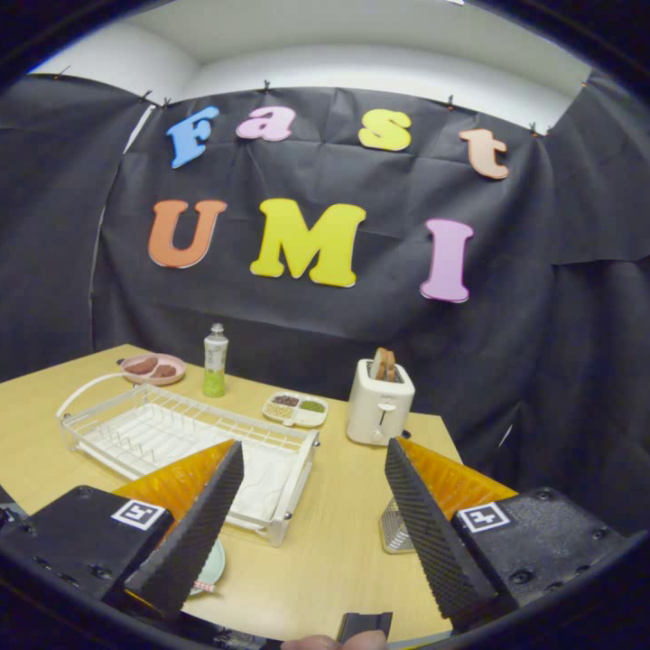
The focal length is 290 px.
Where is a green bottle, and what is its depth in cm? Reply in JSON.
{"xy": [213, 364], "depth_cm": 68.7}
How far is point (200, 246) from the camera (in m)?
0.872
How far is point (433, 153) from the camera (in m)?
0.728
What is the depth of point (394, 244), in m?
0.828
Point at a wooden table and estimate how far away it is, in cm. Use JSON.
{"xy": [329, 541], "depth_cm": 30.1}
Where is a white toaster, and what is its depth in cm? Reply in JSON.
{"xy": [377, 404], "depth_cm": 58.2}
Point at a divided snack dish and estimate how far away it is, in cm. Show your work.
Pixel: (296, 409)
Edge pixels: (265, 404), (326, 417)
Apparent span = √((326 − 265)² + (417 − 404)²) = 62 px
Real span ≈ 15.6 cm
Depth = focal length × real span ÷ apparent span = 290 × 15.6 ÷ 62 = 73.0 cm
